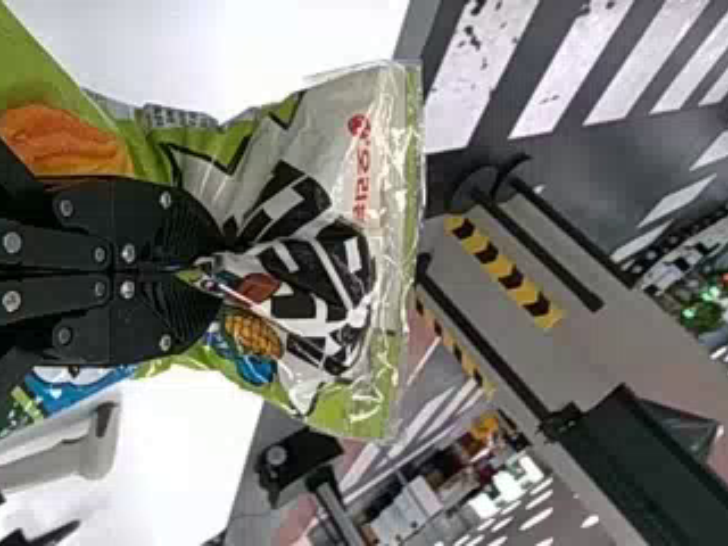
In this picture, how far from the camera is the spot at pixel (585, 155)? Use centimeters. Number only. 327.9
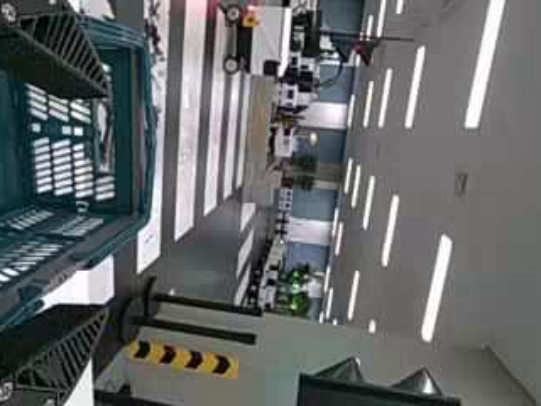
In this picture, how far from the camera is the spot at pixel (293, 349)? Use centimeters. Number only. 271.8
